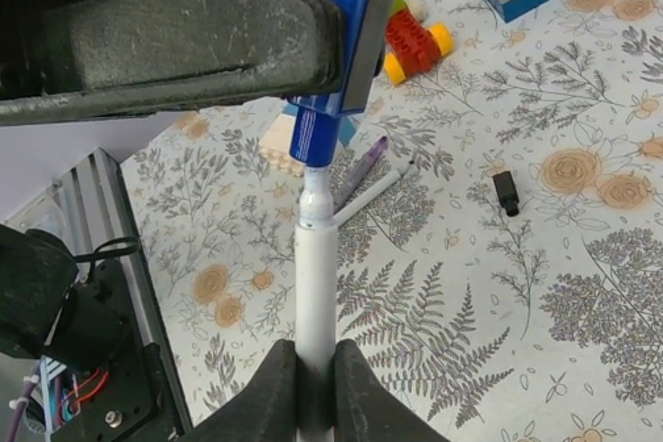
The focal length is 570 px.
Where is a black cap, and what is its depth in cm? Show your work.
Pixel: (507, 192)
Edge pixels: (501, 173), (513, 216)
Size in pixels = sqrt((513 - 501)**2 + (216 - 173)**2) = 45 px
Physical size ~ 3.2 cm
Depth = focal length * physical size / size in pixels = 570 * 3.2 / 45 = 40.5 cm
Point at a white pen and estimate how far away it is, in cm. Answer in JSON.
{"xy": [319, 290], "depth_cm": 12.2}
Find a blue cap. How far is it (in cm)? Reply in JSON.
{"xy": [316, 138], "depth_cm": 10.7}
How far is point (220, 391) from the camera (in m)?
0.44
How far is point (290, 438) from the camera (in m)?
0.11
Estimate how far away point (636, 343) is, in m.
0.32
